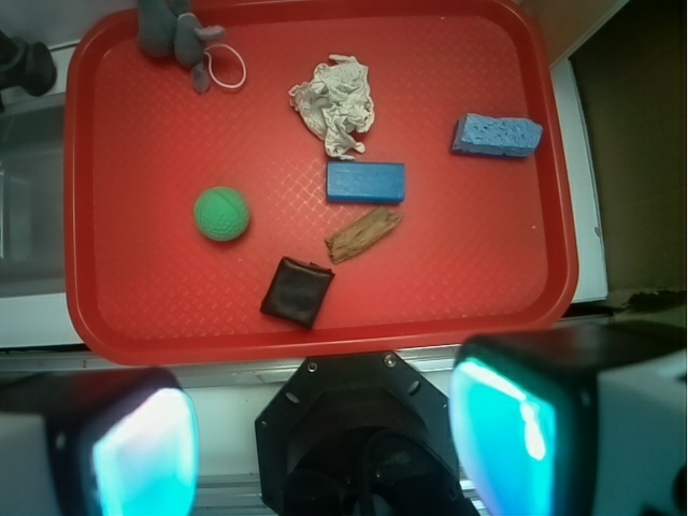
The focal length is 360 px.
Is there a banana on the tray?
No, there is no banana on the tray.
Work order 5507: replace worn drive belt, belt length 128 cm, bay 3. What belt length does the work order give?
128 cm
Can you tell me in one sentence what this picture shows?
A red tray seen from above holds a few small items, including a green ball, two blue blocks, a piece of wood, a crumpled whitish cloth or paper, a dark folded item and a grey plush toy.
How far off is the darker smooth blue block near (x=367, y=181) from whoever took this picture? No need to be exact. Use a full sentence.
As far as I can tell, the darker smooth blue block near (x=367, y=181) is 0.28 m from the camera.
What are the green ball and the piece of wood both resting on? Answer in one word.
Tray
